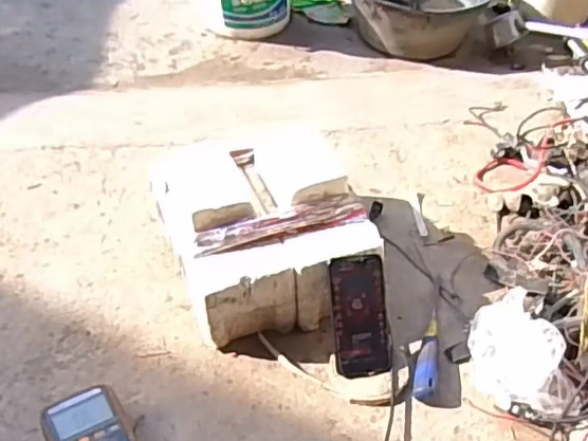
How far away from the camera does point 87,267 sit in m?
1.07

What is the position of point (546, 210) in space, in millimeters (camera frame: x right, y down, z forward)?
(443, -16, 1118)

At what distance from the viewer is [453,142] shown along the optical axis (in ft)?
4.30

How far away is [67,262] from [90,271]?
4.2 centimetres

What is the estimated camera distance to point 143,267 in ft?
3.50

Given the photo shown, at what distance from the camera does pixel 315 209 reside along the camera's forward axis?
91.4cm

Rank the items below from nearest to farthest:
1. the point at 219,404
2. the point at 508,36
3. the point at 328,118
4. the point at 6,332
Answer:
the point at 219,404
the point at 6,332
the point at 328,118
the point at 508,36

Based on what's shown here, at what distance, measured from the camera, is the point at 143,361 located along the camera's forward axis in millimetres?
921

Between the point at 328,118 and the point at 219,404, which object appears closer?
the point at 219,404

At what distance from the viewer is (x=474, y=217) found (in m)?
1.15

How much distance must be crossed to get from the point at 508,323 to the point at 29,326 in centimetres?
68.4

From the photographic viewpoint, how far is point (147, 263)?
1072 millimetres

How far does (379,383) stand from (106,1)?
1.36 meters

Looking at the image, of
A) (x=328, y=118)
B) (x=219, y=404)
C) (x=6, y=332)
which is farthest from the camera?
(x=328, y=118)

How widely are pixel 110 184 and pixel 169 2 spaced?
768 millimetres

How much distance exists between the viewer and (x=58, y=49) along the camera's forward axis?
1.68 meters

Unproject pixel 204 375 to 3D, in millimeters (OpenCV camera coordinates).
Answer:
(-123, 217, 898)

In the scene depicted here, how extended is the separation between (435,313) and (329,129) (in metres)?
0.51

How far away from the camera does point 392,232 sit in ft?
3.69

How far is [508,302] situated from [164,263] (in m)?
0.54

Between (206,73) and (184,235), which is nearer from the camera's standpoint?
(184,235)

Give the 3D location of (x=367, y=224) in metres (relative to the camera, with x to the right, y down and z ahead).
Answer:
(0.105, 0.008, 0.918)
